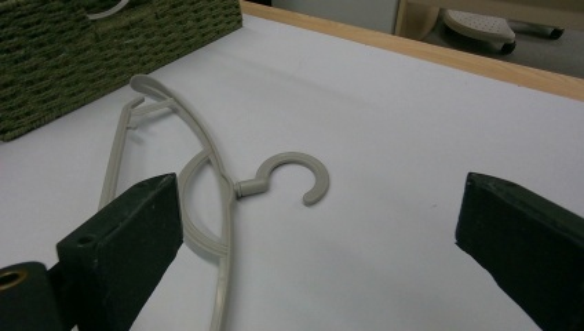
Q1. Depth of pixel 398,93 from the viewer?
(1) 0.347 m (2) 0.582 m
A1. (1) 0.347 m

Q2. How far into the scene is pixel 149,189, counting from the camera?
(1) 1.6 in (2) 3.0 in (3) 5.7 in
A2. (2) 3.0 in

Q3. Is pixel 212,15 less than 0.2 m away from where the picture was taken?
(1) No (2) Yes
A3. (1) No

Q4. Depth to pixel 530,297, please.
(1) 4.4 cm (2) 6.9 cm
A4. (2) 6.9 cm

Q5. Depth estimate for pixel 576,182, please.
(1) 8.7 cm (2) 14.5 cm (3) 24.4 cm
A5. (3) 24.4 cm

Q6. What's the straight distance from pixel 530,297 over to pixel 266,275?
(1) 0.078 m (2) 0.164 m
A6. (2) 0.164 m

